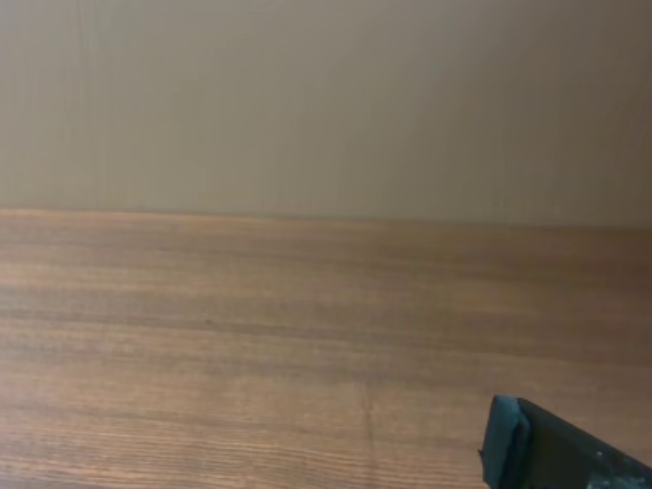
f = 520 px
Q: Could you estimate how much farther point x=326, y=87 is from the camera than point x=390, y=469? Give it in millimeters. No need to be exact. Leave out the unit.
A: 251
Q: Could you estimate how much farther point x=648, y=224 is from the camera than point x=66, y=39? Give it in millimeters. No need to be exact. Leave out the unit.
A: 161
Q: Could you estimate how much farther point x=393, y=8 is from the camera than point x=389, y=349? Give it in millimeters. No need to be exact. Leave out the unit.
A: 116
